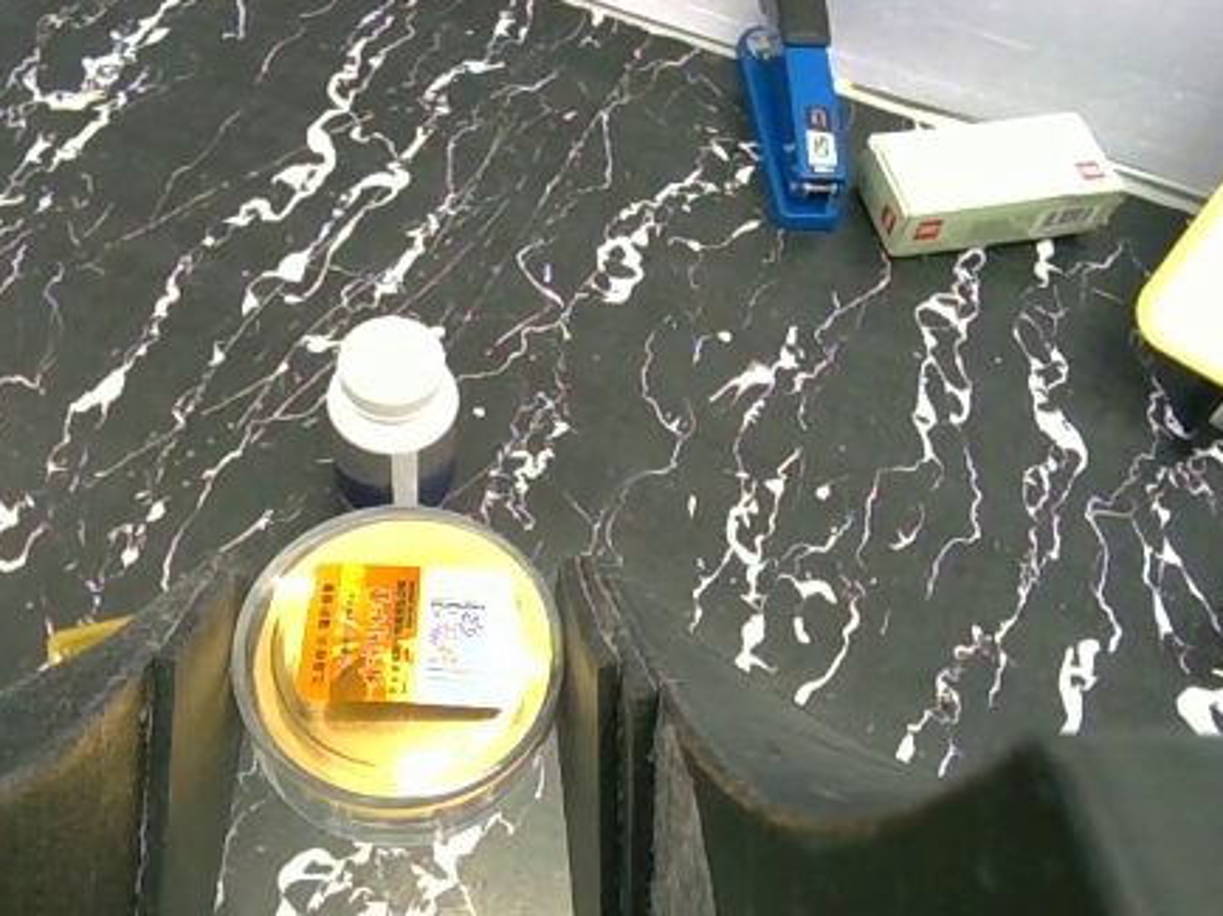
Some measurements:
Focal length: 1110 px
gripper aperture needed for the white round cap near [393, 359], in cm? 3.8
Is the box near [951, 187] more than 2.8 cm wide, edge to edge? yes
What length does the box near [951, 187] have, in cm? 11.9
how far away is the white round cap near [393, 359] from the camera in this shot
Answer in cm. 40.5
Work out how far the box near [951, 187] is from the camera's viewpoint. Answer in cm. 53.7
